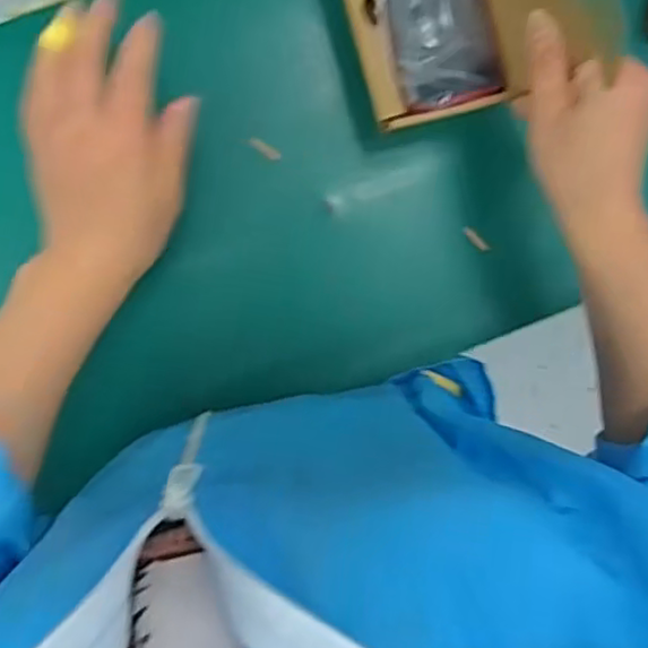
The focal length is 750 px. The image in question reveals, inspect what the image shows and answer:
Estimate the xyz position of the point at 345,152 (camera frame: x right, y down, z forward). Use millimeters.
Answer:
(15, -114, 488)

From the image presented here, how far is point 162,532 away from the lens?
0.860ft

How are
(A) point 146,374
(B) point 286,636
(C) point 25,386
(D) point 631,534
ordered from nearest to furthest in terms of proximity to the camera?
(B) point 286,636, (D) point 631,534, (C) point 25,386, (A) point 146,374

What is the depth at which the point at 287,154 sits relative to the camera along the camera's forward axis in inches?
19.13

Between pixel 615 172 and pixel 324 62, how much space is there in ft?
0.71

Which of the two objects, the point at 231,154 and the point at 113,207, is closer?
the point at 113,207

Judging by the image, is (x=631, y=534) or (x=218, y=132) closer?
(x=631, y=534)

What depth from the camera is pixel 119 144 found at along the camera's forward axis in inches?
15.26

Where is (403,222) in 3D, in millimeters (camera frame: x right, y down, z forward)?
(54, -69, 494)

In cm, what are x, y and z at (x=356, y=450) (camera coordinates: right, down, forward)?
(1.5, 5.6, 33.4)

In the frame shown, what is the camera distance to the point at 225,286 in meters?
0.49

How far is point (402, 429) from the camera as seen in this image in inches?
14.55

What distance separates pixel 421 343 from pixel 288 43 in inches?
8.46

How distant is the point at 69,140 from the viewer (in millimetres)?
382

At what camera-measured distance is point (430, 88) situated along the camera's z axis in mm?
422

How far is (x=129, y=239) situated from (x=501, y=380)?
40.2 centimetres

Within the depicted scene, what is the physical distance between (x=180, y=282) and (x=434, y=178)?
0.18 metres

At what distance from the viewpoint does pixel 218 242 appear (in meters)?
0.48

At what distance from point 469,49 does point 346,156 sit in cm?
10.8

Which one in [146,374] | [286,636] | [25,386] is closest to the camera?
[286,636]

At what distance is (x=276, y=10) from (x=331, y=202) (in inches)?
5.00

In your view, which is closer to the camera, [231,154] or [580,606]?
[580,606]

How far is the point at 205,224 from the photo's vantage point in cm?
48.2
